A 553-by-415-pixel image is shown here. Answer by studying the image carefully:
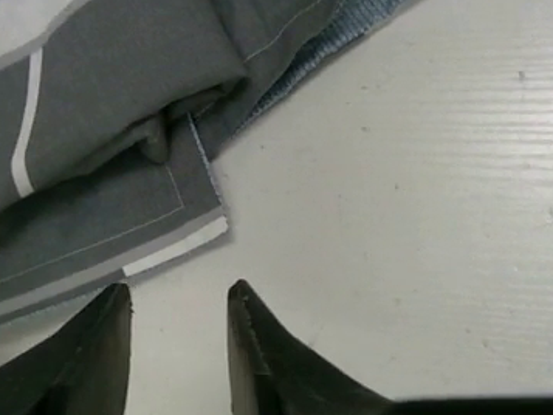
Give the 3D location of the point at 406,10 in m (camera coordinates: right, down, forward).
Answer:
(0.050, -0.078, 0.250)

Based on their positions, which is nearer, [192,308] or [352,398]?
[352,398]

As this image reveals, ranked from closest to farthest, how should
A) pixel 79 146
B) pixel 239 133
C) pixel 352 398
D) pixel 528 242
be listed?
1. pixel 352 398
2. pixel 528 242
3. pixel 79 146
4. pixel 239 133

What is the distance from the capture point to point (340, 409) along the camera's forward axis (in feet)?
0.247

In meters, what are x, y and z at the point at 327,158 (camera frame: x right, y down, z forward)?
(0.020, -0.020, 0.255)

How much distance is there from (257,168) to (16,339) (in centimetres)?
15.6

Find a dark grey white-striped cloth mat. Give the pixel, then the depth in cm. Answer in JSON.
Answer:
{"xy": [11, 92], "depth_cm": 25.9}

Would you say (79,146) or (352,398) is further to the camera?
(79,146)

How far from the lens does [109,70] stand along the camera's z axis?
0.827 ft

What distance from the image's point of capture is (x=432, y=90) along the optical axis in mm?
242

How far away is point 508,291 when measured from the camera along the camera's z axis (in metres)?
0.222

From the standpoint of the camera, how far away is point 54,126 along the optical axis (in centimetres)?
25.1

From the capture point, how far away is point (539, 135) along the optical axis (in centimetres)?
22.6

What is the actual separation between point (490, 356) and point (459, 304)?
2.0 centimetres

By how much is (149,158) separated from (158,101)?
0.030 metres

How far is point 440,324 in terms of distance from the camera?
9.01 inches

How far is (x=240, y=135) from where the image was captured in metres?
0.271

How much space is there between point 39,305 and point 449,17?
0.213 m
